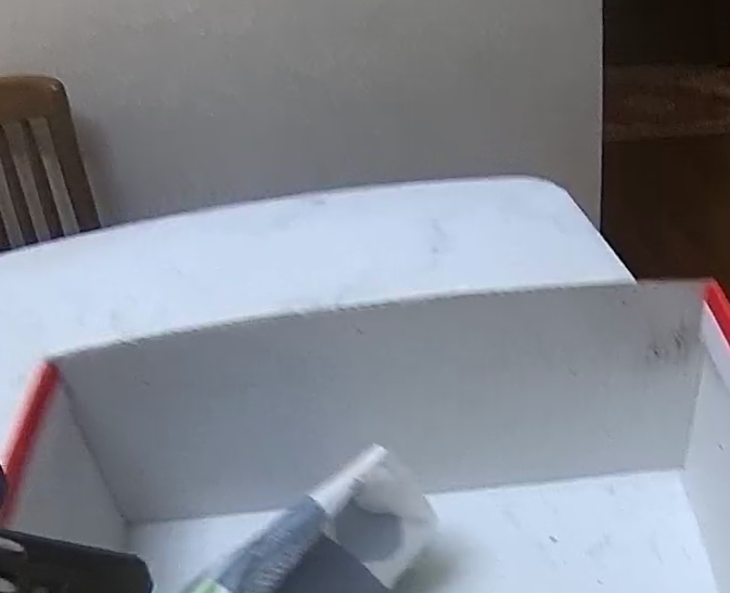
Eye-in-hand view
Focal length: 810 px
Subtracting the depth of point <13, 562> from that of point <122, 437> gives 21.3 cm.
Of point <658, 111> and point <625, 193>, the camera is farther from point <658, 111>.
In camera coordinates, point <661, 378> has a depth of 32.7 cm.
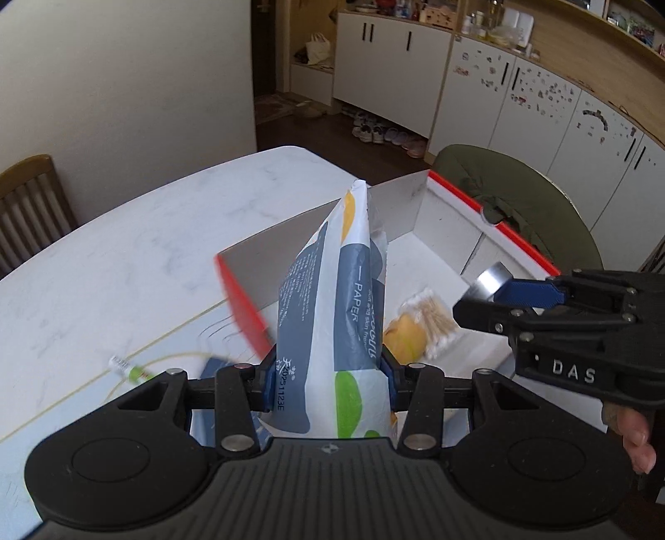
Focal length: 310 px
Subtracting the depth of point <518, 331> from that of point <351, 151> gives 195.4 cm.
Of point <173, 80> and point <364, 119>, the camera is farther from point <364, 119>.
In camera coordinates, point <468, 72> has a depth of 140.2 cm.
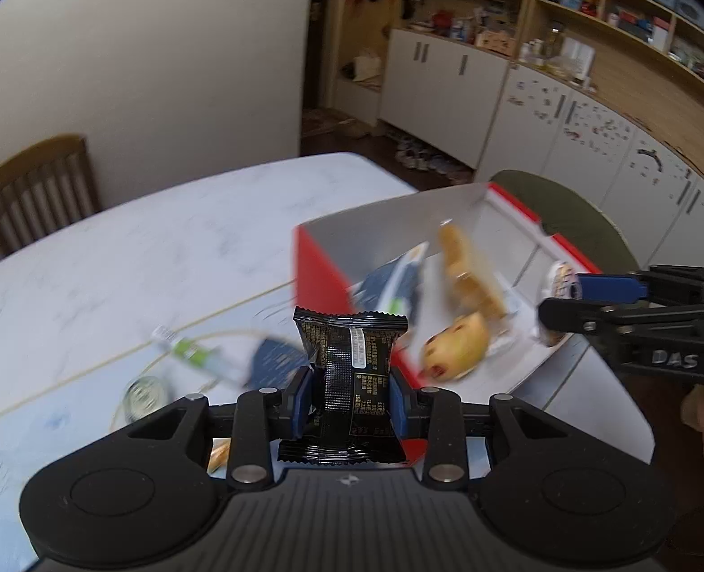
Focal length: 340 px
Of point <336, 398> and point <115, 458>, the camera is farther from point <336, 398>.
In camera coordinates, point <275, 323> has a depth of 34.1 cm.
